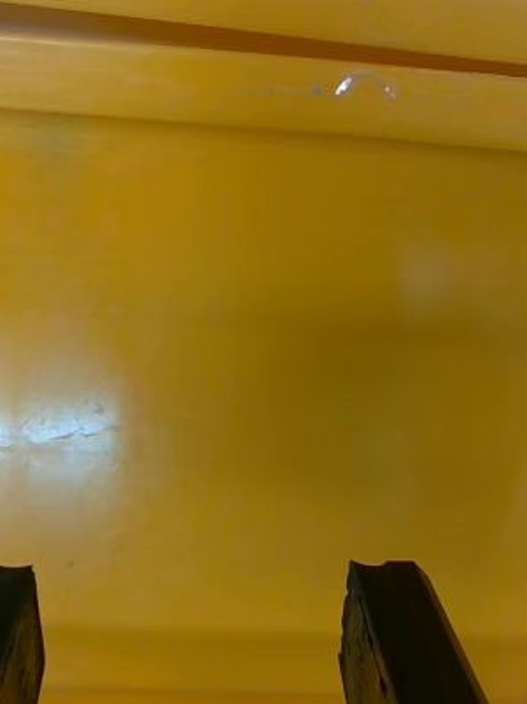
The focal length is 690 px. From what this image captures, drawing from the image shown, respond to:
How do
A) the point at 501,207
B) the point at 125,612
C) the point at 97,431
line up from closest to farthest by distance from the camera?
1. the point at 501,207
2. the point at 97,431
3. the point at 125,612

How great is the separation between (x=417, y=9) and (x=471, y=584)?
0.817ft

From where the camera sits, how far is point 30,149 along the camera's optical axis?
0.20m

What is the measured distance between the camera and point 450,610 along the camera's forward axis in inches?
12.43

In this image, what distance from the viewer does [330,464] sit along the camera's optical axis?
26.9cm

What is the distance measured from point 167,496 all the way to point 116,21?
0.608 feet

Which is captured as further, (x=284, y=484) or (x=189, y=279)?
(x=284, y=484)

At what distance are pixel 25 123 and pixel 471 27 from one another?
12.5cm

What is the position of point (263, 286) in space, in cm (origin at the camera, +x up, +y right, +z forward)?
(2.2, 0.0, 22.7)

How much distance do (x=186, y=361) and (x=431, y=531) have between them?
0.13 metres

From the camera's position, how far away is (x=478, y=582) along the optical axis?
1.018 ft

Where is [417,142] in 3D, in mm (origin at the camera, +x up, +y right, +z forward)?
(45, 33, 146)

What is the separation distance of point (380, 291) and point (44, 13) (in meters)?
0.14

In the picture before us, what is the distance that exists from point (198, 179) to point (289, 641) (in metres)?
0.21

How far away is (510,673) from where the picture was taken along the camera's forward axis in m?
0.34

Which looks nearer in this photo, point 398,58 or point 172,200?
point 398,58

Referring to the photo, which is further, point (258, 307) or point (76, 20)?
point (258, 307)

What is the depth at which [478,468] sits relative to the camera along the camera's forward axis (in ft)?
0.91

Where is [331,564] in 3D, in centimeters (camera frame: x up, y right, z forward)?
(-8.5, 2.7, 29.6)

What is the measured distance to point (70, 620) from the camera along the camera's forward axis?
0.969 feet

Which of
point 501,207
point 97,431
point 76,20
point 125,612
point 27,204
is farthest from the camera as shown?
point 125,612

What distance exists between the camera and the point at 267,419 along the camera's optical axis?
25.5cm

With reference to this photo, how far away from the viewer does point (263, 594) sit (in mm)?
300
